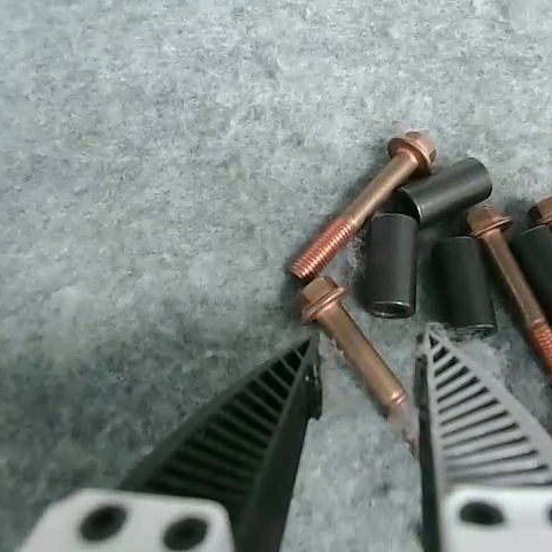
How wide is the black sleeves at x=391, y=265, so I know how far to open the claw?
Probably around 1.8cm.
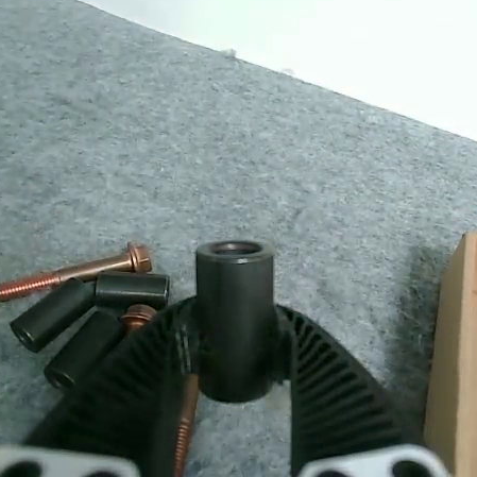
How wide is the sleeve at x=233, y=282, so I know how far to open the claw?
Probably around 1.9cm.
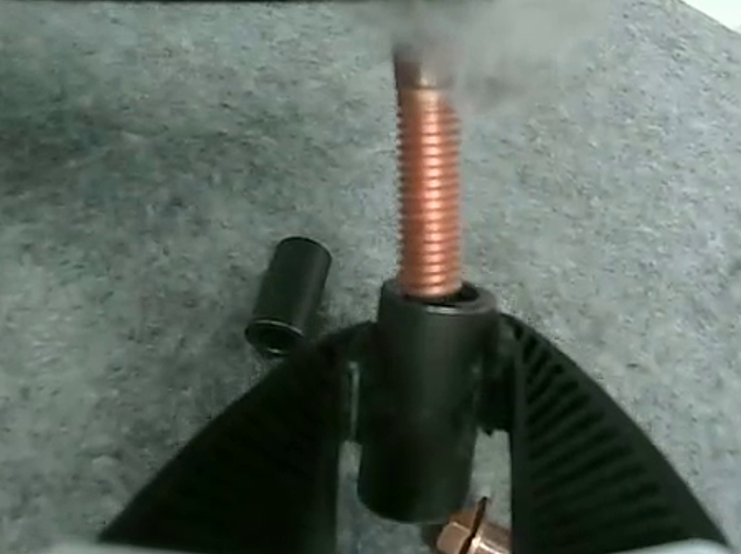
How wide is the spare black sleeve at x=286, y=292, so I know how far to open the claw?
Probably around 1.8cm.
